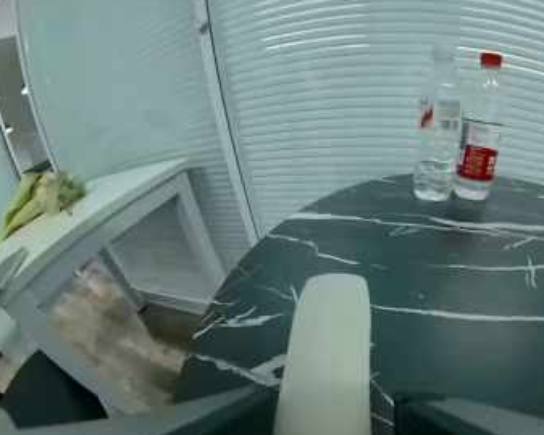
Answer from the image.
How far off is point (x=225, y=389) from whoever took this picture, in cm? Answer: around 14.1 cm
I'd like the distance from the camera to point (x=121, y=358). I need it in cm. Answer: around 106.0 cm
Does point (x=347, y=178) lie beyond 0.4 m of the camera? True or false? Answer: true
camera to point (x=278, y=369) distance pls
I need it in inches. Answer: around 5.7 in
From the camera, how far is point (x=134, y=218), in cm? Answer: around 57.8 cm
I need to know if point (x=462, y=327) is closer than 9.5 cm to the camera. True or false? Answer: false
